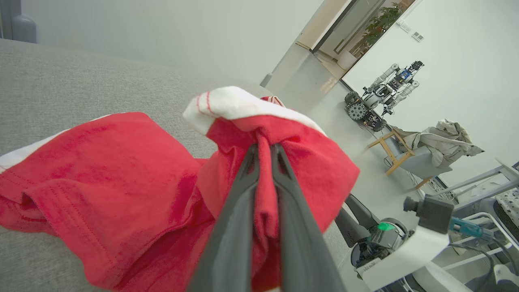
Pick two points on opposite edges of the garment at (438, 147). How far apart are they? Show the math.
Physical size ≈ 38.8 cm
Edges: (436, 126), (441, 167)
Size in the image = √((441 − 436)² + (167 − 126)²) = 41 px
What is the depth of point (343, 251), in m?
0.367
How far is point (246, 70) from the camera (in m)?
1.030
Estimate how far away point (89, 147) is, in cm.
18.9
